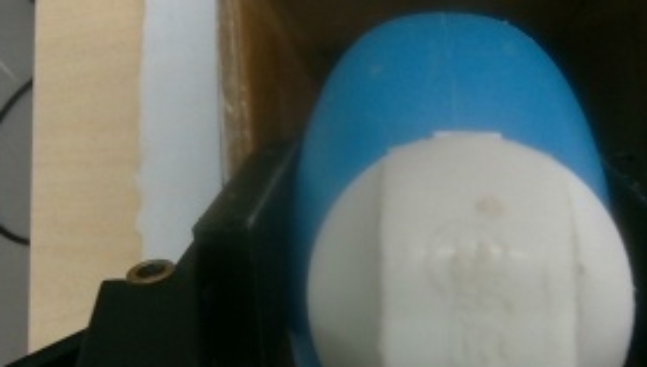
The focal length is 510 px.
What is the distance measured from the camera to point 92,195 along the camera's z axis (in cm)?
30.6

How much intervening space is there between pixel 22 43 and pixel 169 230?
1.034 m

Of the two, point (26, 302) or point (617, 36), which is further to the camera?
point (26, 302)

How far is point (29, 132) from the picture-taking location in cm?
108.7

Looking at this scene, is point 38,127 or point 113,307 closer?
point 113,307

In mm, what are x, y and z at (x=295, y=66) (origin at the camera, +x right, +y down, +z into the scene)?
(-7, -33, 141)

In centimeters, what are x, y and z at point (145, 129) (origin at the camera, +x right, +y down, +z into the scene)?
(-9.8, -3.1, 29.6)

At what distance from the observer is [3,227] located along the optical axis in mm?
1080

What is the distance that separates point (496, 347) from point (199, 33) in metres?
0.275

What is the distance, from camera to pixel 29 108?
3.583 feet

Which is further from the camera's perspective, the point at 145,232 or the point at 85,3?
the point at 85,3

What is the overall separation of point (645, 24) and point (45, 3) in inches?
13.23

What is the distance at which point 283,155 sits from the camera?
9.0 centimetres

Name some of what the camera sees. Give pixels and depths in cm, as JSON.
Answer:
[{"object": "box", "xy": [248, 54], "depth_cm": 11.0}]

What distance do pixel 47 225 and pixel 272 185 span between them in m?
0.274

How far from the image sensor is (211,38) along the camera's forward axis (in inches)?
11.46

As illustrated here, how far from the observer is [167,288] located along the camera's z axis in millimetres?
70

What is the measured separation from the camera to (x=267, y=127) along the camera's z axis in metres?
0.107
